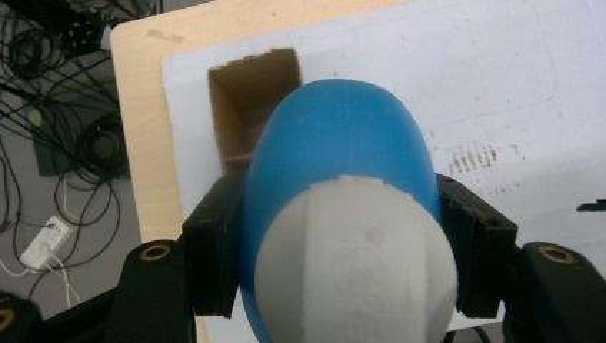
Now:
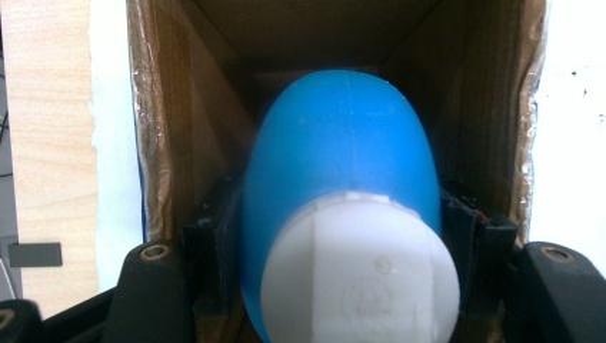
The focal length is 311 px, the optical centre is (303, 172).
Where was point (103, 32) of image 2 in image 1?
[181, 162]
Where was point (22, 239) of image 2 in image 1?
hidden
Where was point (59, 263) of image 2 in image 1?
hidden
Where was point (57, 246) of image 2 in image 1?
hidden
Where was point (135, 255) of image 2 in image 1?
on the gripper
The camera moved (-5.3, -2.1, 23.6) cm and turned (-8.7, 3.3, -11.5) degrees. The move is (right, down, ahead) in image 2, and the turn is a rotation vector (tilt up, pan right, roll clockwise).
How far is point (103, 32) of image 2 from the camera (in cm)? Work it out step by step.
Match in image 1: (181, 162)
Lens distortion: small
With the camera's turn undone = (181, 162) rotated by (8.7, -3.3, 11.5) degrees = (166, 86)
Shift in x = 166 − 103 = 63 px
Pixels from centre = 166 − 303 = -137 px
Depth = (focal length × move right − pixels from centre × move ahead) / shift = (311 × (-5.3) − (-137) × 23.6) / 63 = (-1648.3 − (-3233.2)) / 63 = 1584.9 / 63 = 25.2 cm
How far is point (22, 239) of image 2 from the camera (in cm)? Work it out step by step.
Match in image 1: hidden, so can't triangulate
Estimated depth ≈ 27.3 cm
